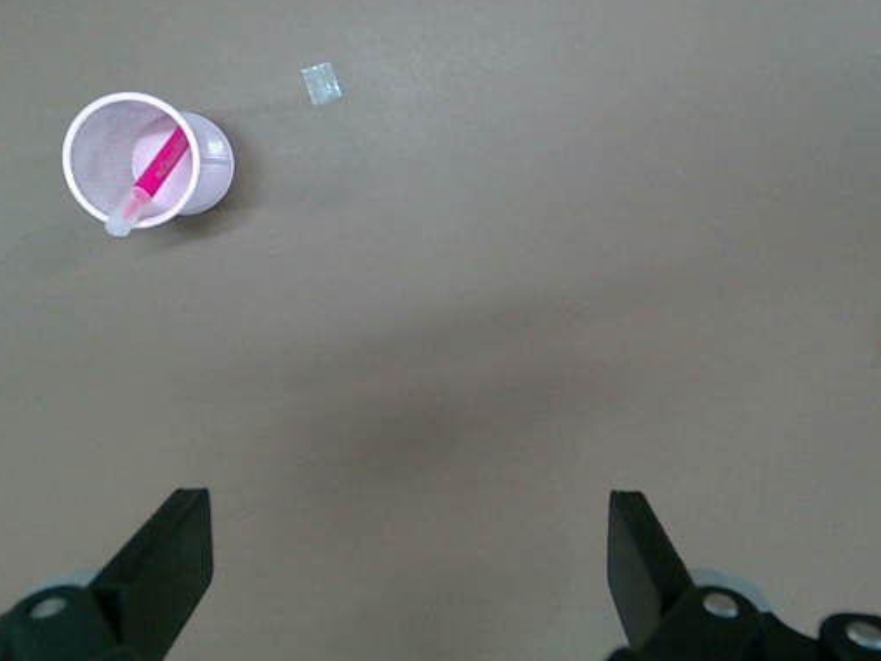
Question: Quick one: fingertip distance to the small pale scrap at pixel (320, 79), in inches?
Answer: Roughly 17.1 in

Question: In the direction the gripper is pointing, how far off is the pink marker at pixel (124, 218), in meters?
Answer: Roughly 0.283 m

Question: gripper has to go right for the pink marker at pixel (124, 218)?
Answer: Nope

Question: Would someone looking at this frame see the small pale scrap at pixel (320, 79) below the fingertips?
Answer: Nope

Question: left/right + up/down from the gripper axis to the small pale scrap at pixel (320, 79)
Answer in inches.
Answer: 3.9 in left; 6.5 in up

